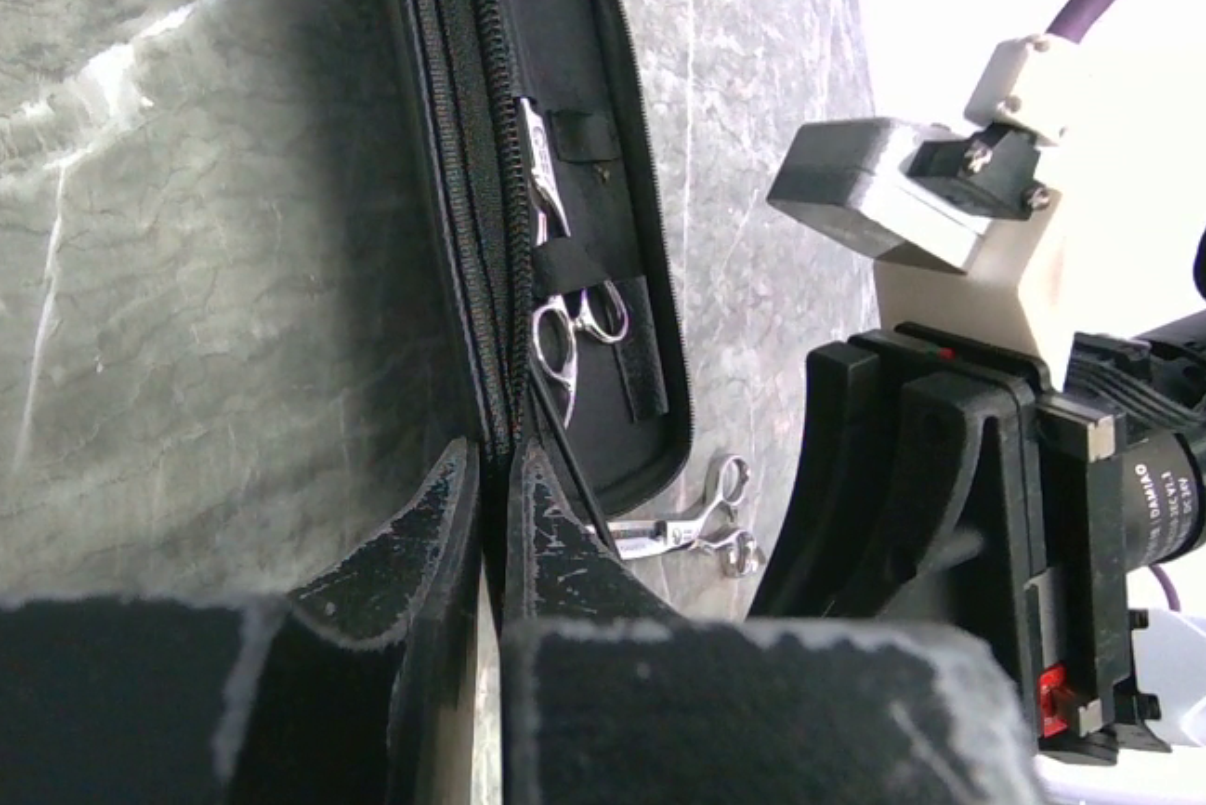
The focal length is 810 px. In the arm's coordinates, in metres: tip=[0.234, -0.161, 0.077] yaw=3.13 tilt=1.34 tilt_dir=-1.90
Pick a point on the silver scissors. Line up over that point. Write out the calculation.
Silver scissors: pixel (552, 311)
Going straight down, the gripper lands at: (283, 489)
Gap right in the picture: about 0.086 m
Gap up in the picture: about 0.068 m
Picture right, in the arm's axes = (cos(yaw), sin(yaw)) = (cos(3.13), sin(3.13)) = (-1.000, 0.012)
Picture up, in the arm's axes = (-sin(yaw), cos(yaw)) = (-0.012, -1.000)
Move = gap right * picture right + gap up * picture up = 0.086 * (-1.000, 0.012) + 0.068 * (-0.012, -1.000) = (-0.087, -0.067) m
Target = tip + move = (0.234, -0.161) + (-0.087, -0.067) = (0.147, -0.228) m
Length of the move = sqrt((-0.087)^2 + (-0.067)^2) = 0.110 m
Lined up already (within 0.02 m)? 0.110 >= 0.02, so no
